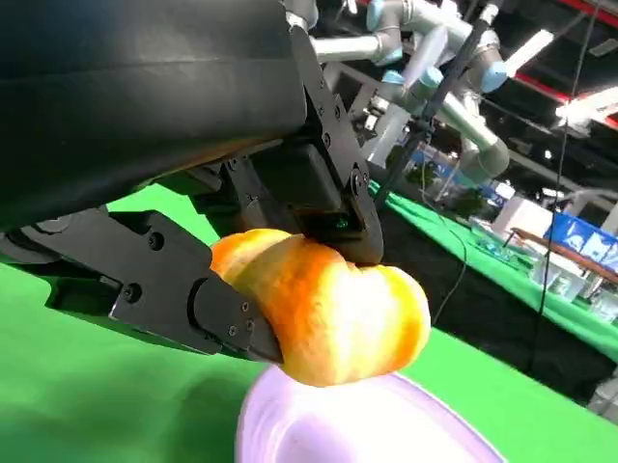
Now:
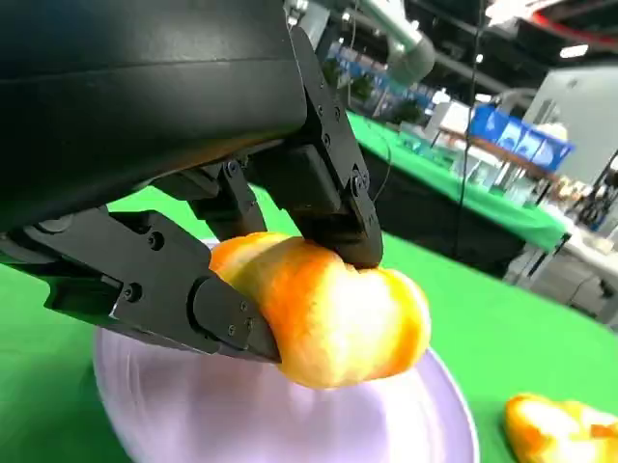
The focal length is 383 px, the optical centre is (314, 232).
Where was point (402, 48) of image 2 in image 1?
[476, 147]
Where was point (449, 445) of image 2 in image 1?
out of view
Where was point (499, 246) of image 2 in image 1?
[583, 364]
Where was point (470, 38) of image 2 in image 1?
[538, 135]
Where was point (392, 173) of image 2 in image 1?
[466, 272]
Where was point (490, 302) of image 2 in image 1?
[591, 445]
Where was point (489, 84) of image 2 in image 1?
[558, 180]
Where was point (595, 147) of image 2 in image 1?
out of view
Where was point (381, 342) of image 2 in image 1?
moved
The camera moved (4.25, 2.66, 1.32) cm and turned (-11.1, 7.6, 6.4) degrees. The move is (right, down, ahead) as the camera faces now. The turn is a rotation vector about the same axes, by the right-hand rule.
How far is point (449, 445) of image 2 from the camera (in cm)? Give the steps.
In image 1: out of view, so can't triangulate
Depth by eye ≈ 19.1 cm
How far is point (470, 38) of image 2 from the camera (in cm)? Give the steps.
In image 1: (538, 135)
Lens distortion: small
With the camera's turn undone = (538, 135) rotated by (11.1, -7.6, -6.4) degrees = (472, 38)
Disparity in x = 472 - 470 = 2 px, too small to triangulate
Depth by eye ≈ 504.3 cm
